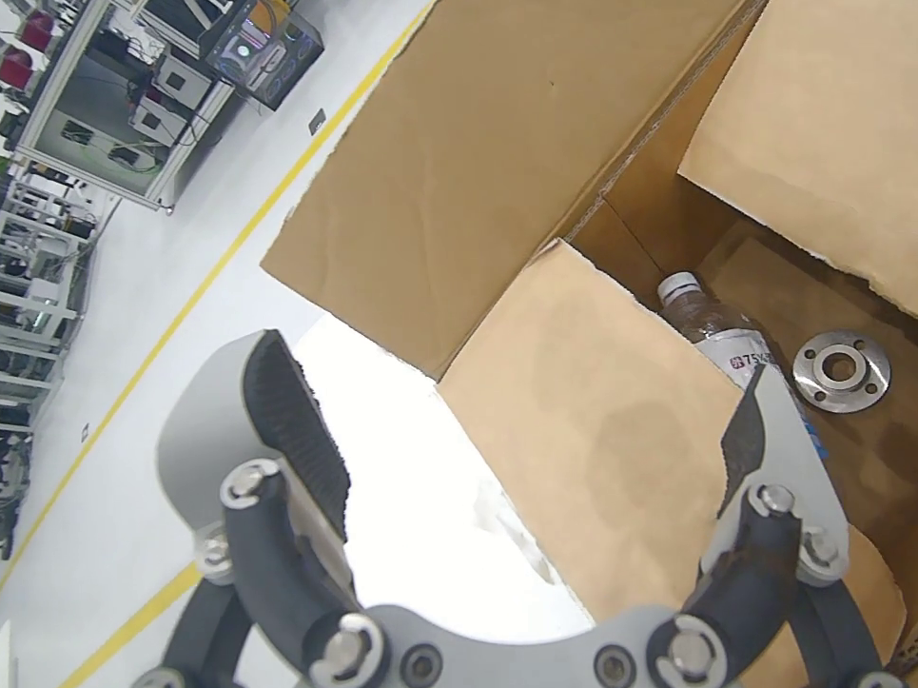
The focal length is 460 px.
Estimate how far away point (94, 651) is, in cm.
212.4
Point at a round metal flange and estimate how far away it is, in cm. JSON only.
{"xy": [841, 372], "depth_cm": 30.8}
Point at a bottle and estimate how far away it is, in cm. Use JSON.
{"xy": [723, 333], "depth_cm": 29.1}
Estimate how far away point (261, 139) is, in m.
2.454
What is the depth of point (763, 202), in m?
0.246
